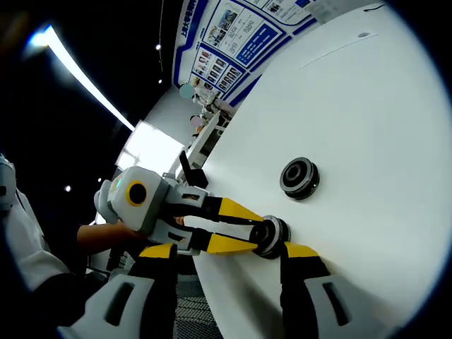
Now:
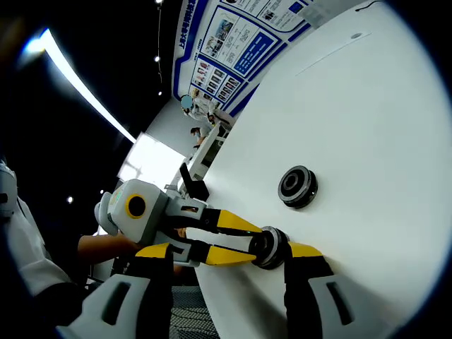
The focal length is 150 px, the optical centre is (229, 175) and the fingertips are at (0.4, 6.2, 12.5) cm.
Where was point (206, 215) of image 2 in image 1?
[207, 203]
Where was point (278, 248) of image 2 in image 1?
[280, 238]
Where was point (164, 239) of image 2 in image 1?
[164, 227]
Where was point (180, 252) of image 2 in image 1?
[179, 240]
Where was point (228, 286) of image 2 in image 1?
[226, 276]
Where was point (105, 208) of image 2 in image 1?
[105, 196]
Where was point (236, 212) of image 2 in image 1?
[238, 201]
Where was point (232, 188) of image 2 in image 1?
[232, 177]
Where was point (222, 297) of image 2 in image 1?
[220, 288]
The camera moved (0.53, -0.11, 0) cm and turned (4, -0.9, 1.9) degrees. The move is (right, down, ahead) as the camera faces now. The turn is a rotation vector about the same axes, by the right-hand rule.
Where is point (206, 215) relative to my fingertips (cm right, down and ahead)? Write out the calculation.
Match in image 1: (207, 203)
Lens distortion: small
With the camera's turn undone = (207, 203) rotated by (-4, 0.9, -1.9) degrees = (210, 215)
Shift in x = 210 - 206 = 4 px, too small to triangulate
Depth ≈ 15.6 cm
Right of the camera = (x - centre x) * depth / focal length = (206 - 229) * 15.6 / 150 = -2.4 cm
Down from the camera = (y - centre y) * depth / focal length = (215 - 175) * 15.6 / 150 = 4.2 cm
From the fingertips = (right, down, depth) - fingertips = (-2.4, 4.2, 15.6) - (0.4, 6.2, 12.5) = (-2.8, -2.0, 3.1) cm
If I closed now, would that point be between the fingertips? no
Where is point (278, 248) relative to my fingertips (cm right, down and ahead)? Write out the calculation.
Match in image 1: (280, 238)
Lens distortion: too large to triangulate
Depth ≈ 11.3 cm
Right of the camera ≈ 4.3 cm
Down from the camera ≈ 6.3 cm
From the fingertips = (right, down, depth) - fingertips = (4.3, 6.3, 11.3) - (0.4, 6.2, 12.5) = (3.9, 0.1, -1.2) cm
If I closed now, would that point be between the fingertips? maybe
